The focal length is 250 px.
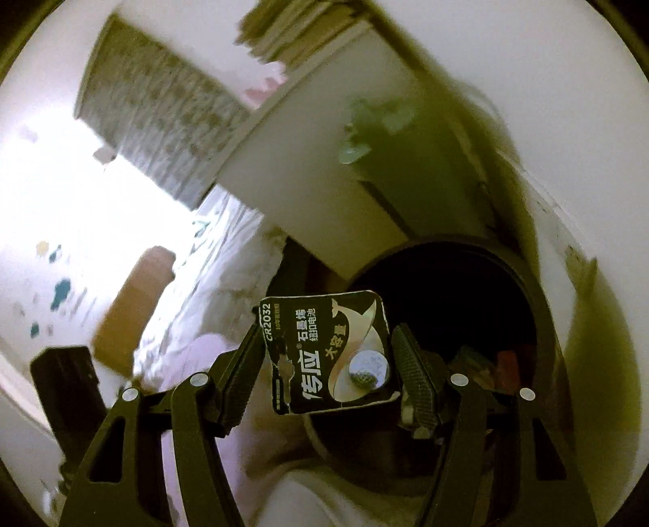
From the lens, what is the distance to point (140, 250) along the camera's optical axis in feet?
7.910

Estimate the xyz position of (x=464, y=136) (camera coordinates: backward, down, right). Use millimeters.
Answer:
(-474, -326, 336)

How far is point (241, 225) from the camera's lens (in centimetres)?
117.8

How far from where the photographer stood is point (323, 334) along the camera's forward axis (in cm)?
11.1

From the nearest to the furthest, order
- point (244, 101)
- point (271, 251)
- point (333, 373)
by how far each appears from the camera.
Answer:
point (333, 373), point (271, 251), point (244, 101)

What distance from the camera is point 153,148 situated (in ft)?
5.522

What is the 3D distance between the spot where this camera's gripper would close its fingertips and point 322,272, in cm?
112.2

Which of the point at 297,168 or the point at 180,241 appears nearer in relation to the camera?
the point at 297,168

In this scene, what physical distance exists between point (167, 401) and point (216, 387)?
0.020 m

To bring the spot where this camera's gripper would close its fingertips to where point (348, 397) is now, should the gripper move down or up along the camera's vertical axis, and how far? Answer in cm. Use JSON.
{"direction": "down", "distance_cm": 1.9}

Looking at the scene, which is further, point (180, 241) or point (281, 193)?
point (180, 241)

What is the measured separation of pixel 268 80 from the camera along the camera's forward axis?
68.6cm

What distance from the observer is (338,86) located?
42.3 cm

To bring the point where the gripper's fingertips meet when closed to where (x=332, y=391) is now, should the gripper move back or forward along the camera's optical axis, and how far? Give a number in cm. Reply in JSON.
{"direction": "back", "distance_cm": 2.8}

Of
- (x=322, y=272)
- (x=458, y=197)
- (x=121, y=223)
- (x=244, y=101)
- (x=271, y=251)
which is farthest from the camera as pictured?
(x=121, y=223)

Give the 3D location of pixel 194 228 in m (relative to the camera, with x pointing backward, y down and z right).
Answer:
(-2.374, -0.450, -1.396)

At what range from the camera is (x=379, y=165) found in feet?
1.166

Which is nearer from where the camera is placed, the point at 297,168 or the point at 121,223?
the point at 297,168

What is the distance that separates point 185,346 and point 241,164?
619mm

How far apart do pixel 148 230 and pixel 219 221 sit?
1.339m

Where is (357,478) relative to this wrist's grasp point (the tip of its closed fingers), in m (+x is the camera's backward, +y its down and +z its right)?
(-0.044, 0.159, 0.029)

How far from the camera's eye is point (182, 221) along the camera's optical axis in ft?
7.786

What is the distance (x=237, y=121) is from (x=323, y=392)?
1988mm

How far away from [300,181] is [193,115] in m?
1.651

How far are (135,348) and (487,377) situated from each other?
275.7cm

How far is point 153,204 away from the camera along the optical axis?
2.191 metres

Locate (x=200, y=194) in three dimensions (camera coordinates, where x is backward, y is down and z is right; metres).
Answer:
(-2.085, -0.730, -1.194)
